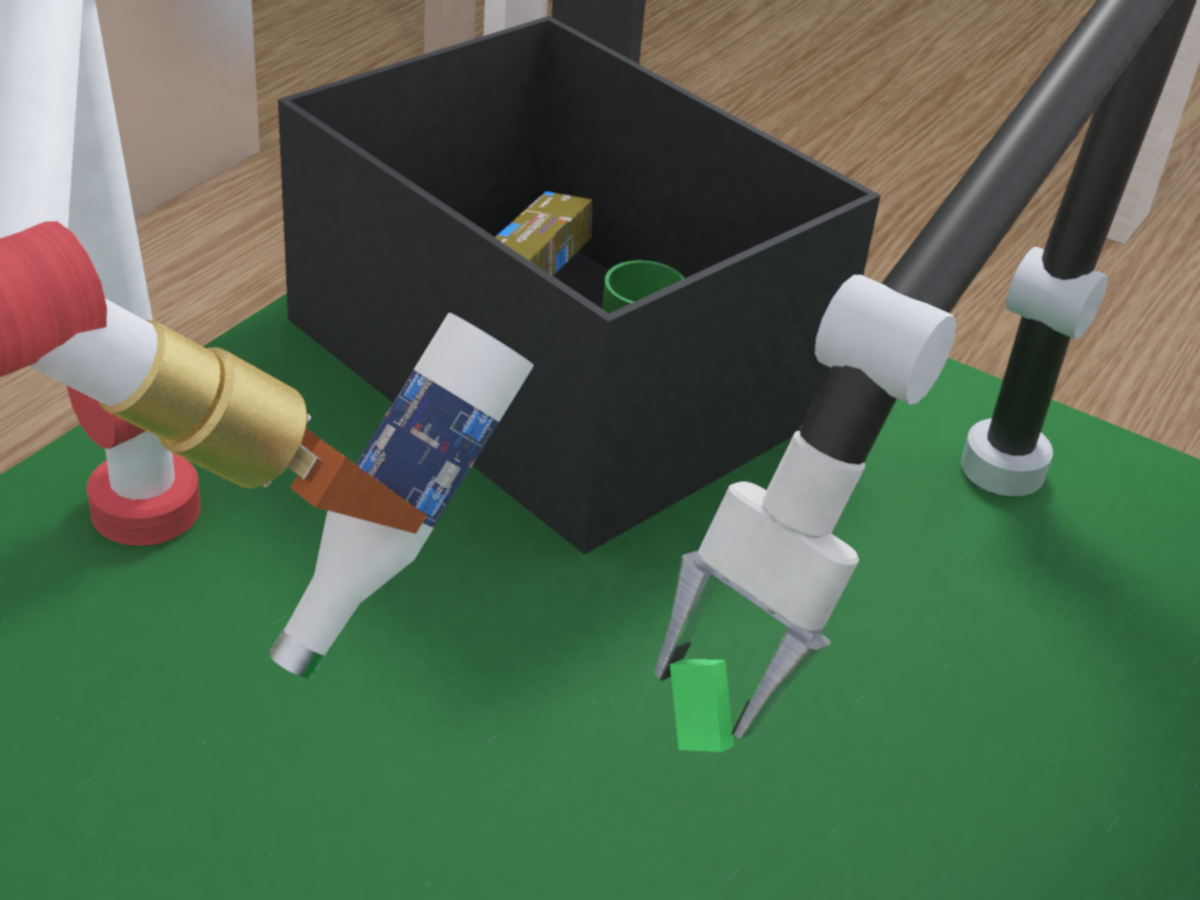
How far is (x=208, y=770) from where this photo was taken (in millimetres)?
1078

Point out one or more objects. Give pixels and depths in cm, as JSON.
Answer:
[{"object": "block", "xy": [702, 705], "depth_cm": 99.8}]

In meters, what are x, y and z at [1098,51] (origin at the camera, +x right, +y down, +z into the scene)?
(0.315, -0.252, 1.031)

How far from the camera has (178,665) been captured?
3.767 feet

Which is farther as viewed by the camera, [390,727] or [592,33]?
[592,33]

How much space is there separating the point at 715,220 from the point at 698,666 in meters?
0.565

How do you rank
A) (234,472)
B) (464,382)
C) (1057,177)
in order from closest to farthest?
(234,472), (464,382), (1057,177)

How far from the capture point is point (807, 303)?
1.312 m

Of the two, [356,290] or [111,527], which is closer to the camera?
[111,527]

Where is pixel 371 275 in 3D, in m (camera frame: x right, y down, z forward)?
(-0.188, -0.144, 1.347)

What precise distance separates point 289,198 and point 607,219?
0.318m

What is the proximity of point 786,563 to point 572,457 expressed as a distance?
31.8cm

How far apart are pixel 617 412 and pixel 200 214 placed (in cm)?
186.0

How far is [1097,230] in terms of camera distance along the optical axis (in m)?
1.235

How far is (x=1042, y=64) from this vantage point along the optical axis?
3.650m

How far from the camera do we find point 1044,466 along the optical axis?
1.357 meters

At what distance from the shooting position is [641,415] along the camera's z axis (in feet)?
4.022

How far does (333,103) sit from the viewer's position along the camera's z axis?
4.540 feet
